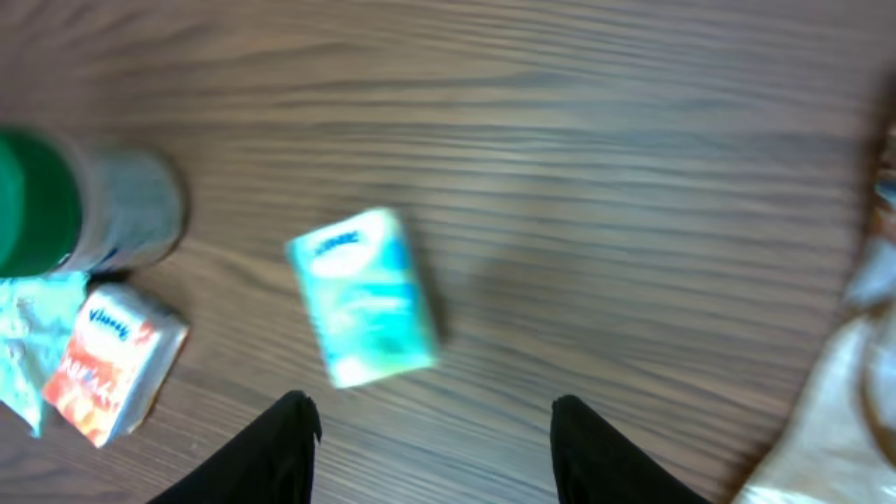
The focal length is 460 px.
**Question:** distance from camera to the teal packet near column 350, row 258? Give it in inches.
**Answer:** 7.8 in

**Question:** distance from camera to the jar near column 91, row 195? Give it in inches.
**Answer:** 7.7 in

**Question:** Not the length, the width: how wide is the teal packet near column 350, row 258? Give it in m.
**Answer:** 0.052 m

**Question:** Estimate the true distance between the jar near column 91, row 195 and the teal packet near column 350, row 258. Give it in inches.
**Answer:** 4.6 in

